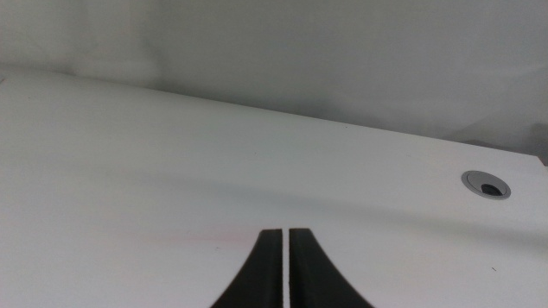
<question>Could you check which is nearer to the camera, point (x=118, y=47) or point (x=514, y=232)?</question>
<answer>Between point (x=118, y=47) and point (x=514, y=232), the one closer to the camera is point (x=514, y=232).</answer>
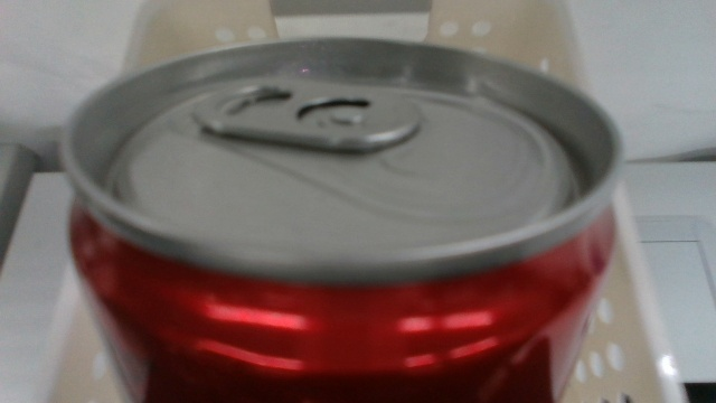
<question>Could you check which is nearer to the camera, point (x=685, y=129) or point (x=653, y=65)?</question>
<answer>Between point (x=685, y=129) and point (x=653, y=65), the one closer to the camera is point (x=653, y=65).</answer>
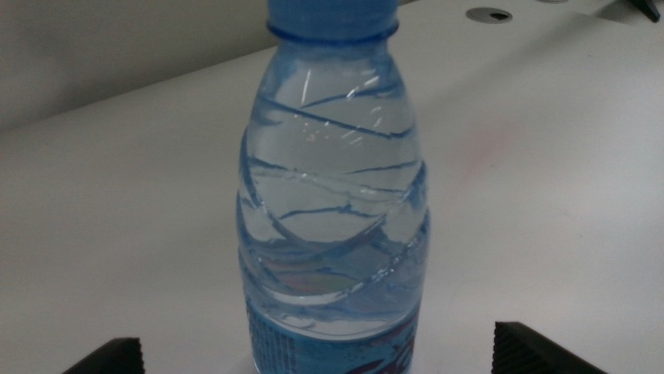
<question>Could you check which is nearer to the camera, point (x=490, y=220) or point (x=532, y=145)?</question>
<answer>Between point (x=490, y=220) and point (x=532, y=145), the one closer to the camera is point (x=490, y=220).</answer>
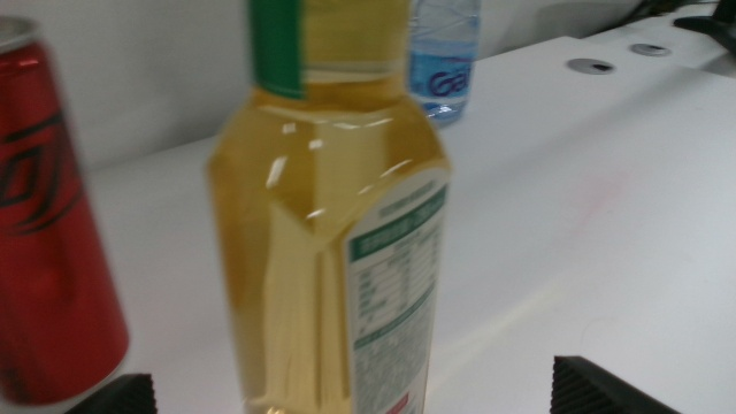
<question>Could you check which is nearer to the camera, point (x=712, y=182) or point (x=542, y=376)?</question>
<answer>Between point (x=712, y=182) and point (x=542, y=376), the one closer to the camera is point (x=542, y=376).</answer>
